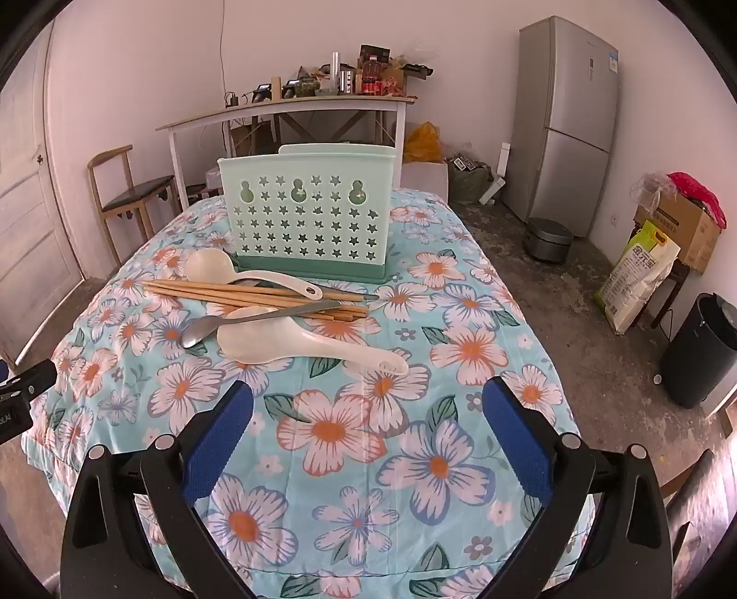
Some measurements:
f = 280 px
distance the white plastic spoon at pixel (295, 343) and the grey fridge at pixel (567, 120)
Give it in cm. Return JSON. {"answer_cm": 205.7}
Looking at this photo, what's the depth of point (567, 216) in cm? Return JSON. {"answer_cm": 159.1}
How far from the camera would you say the grey fridge at pixel (567, 120) is in cm? Return JSON. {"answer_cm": 117.5}
Determine whether the pale green utensil holder at pixel (309, 217) is positioned farther from the camera than point (489, 488). Return JSON. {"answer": true}
When you look at this photo, can you tell me which of the two, the floral cloth at pixel (350, 461) or the cluttered white table at pixel (286, 111), is positioned farther away from the camera that took it? Return JSON. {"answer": "cluttered white table"}
Between point (529, 377) and point (301, 284), which is nearer the lens? Return JSON. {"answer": "point (529, 377)"}
Camera distance of the metal spoon at pixel (201, 330) in cm? Return JSON. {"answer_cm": 23.6}
